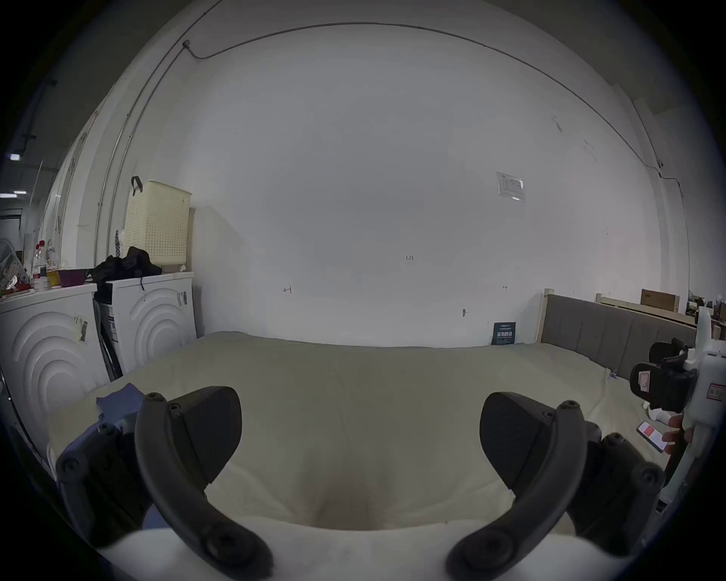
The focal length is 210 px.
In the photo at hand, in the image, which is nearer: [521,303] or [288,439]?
[288,439]

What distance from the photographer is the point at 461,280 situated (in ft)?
3.64

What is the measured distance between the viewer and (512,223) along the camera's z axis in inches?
42.16

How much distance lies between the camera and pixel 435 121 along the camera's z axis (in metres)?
1.00

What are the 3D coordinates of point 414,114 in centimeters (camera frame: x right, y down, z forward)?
(30.9, -108.0, 99.4)

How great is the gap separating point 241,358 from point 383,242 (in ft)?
2.88

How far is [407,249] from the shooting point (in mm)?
1093

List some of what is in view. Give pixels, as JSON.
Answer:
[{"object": "phone", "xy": [649, 434]}, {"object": "shirt", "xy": [117, 400]}, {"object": "cream laundry basket", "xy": [158, 221]}]

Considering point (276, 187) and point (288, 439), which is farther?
point (276, 187)

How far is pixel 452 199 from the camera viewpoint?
3.481 feet

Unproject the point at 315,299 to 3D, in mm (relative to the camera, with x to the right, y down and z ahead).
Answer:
(-254, 43, 1125)

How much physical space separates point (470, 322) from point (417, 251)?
515mm

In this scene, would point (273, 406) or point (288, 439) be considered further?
point (273, 406)

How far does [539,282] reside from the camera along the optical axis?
1107 millimetres

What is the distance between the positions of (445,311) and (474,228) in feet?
1.66

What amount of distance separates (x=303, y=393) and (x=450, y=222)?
1072 millimetres

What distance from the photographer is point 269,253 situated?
1.10 meters

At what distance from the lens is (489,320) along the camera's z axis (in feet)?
3.72
